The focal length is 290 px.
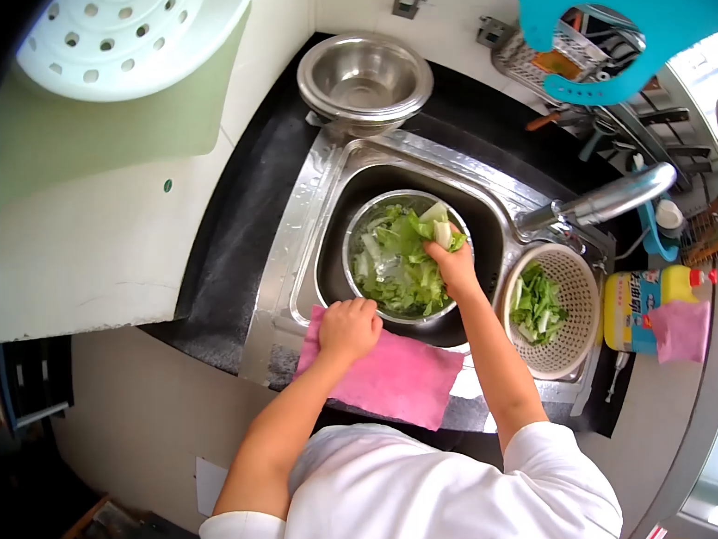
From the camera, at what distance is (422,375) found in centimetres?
46.9

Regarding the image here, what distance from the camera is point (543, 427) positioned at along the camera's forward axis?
0.794ft

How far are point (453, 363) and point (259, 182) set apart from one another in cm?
47.8

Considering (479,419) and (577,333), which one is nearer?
(479,419)

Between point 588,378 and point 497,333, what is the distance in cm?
43.3

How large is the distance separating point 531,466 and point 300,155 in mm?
602

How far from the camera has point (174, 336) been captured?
0.440 meters

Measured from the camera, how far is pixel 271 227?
477mm

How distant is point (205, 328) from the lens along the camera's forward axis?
0.448 metres

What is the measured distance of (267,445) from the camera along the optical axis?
0.847 feet

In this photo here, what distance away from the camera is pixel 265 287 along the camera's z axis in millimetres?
465

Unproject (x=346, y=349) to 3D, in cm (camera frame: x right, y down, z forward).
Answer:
(-2.0, 11.8, 41.2)

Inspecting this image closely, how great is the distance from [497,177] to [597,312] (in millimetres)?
419

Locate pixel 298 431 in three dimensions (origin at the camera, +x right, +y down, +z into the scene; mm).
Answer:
(-79, 196, 303)

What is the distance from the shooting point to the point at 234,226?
469mm

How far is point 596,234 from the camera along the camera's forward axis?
553mm

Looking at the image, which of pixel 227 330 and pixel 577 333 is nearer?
pixel 227 330

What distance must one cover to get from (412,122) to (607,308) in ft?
2.130

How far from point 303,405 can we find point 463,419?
1.062 ft

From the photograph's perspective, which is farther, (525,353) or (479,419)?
(525,353)

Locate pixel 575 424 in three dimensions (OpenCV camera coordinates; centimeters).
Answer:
(54.4, 40.7, 49.3)
